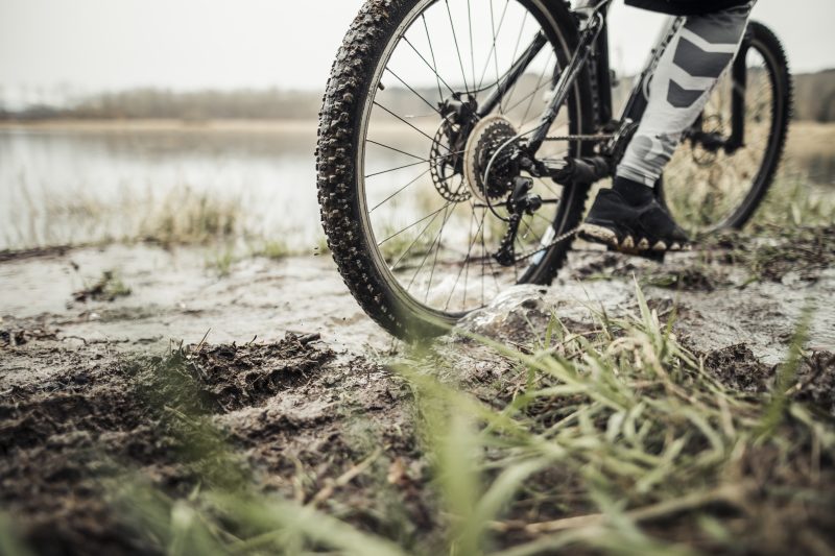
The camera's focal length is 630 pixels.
Is the rear derailleur or is the point at x=233, y=386 the farther one from the camera?
rear derailleur
I'd like the distance from the camera to the shoe sole. [meters] Leave out the unit.
1.36
What's the depth of the point at x=168, y=444 in this frame in meters? Leave out the unit.
0.86
Order the point at x=716, y=4 and the point at x=348, y=166 by distance to the camera: which is closest?
point at x=348, y=166
How far are the rear derailleur near x=517, y=213 and the shoe sole near x=627, y=241 from each other in meters? Leave out the unit.
0.26
Not the pixel distance, the real one: how far is the point at x=716, y=4 from the point at x=348, y=166 in meters? Leave out the unit.
0.86
